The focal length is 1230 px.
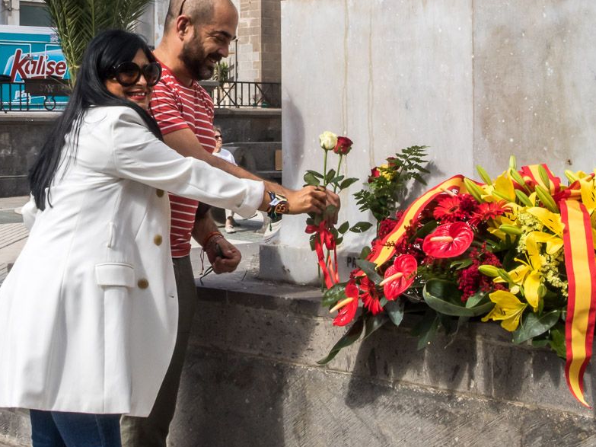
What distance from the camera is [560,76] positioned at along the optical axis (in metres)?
3.79

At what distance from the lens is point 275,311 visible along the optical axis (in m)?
3.87

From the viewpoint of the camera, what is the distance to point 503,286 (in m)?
3.08

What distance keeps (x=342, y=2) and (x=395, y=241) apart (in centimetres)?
122

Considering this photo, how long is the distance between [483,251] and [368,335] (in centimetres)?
46

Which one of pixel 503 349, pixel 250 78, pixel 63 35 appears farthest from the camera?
pixel 250 78

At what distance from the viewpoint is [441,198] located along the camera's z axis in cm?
335

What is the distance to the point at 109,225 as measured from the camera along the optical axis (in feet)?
11.0

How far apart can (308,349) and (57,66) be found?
22.0m

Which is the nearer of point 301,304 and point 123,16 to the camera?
point 301,304

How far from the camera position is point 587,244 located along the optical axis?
297cm

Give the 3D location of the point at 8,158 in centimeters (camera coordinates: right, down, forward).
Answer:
(-522, -118, 2263)

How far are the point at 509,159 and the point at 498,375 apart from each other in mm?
878

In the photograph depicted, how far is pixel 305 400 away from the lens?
3.76 metres

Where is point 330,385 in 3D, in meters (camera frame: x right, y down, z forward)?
(0.10, 0.49, 3.67)

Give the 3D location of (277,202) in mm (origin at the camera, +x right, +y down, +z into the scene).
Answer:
(-59, -59, 3546)

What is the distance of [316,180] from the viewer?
12.5ft

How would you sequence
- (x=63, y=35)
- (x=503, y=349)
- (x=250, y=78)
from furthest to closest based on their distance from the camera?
(x=250, y=78) → (x=63, y=35) → (x=503, y=349)

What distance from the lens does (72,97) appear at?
345 centimetres

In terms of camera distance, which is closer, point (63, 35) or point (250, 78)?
point (63, 35)

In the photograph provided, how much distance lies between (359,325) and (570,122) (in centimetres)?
97

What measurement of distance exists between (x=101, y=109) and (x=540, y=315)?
4.32 ft

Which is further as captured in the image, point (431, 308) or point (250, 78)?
point (250, 78)
